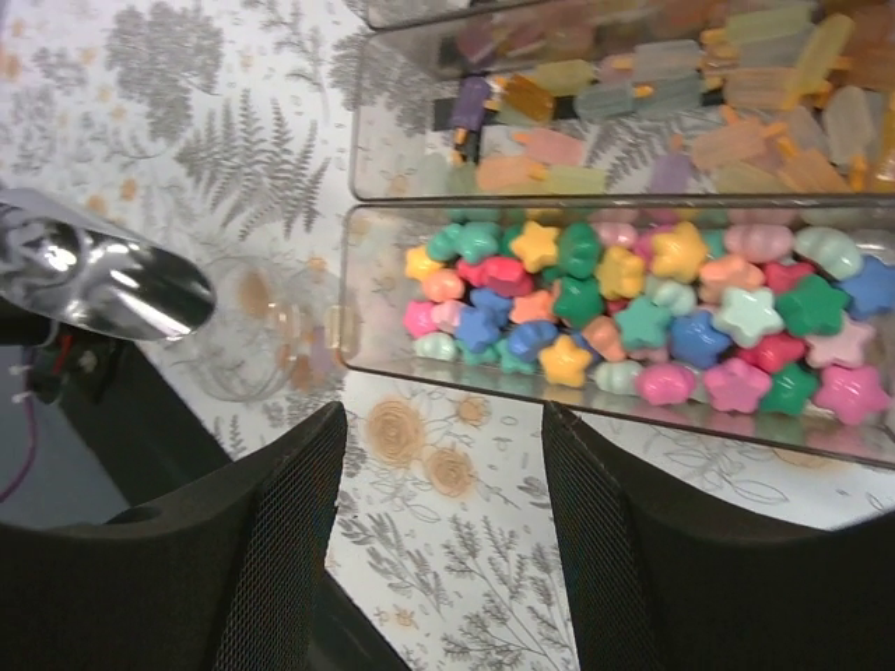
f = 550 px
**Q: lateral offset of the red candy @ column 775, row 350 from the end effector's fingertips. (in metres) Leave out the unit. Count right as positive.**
+0.126

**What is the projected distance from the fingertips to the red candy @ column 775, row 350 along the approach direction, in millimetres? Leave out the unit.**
51

